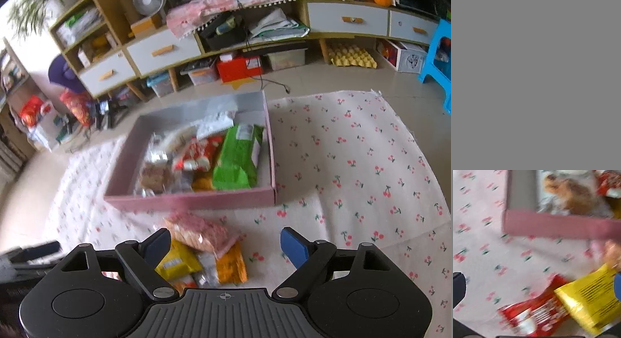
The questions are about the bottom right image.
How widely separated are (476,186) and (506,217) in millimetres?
95

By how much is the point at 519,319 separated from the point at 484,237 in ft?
0.349

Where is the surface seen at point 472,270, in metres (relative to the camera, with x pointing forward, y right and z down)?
(0.238, -0.068, 0.019)

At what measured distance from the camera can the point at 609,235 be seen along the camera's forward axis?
0.267 metres

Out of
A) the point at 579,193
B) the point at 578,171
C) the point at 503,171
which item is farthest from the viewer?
the point at 503,171

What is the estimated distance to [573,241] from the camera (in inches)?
10.71

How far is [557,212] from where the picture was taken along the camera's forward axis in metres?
0.260

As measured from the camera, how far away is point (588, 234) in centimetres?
26.5

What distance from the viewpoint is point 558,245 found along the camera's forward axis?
0.874ft

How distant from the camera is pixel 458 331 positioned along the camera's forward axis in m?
0.068

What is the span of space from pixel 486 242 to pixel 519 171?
12.5 cm

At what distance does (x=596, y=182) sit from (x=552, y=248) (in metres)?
0.109

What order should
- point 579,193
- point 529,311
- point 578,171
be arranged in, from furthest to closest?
point 578,171
point 579,193
point 529,311

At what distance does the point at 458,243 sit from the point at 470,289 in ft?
0.186

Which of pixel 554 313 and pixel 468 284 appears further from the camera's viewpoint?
pixel 468 284

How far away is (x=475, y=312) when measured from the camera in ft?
0.715

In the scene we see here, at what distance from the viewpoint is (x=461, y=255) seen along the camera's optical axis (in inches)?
9.60

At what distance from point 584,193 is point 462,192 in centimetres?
15.8

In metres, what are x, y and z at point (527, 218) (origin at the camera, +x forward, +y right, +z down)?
(0.233, -0.010, -0.036)

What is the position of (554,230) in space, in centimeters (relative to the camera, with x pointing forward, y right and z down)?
(25.6, 1.9, -2.6)

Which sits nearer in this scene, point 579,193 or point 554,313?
point 554,313

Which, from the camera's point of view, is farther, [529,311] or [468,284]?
[468,284]

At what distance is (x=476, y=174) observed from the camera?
30.4 cm
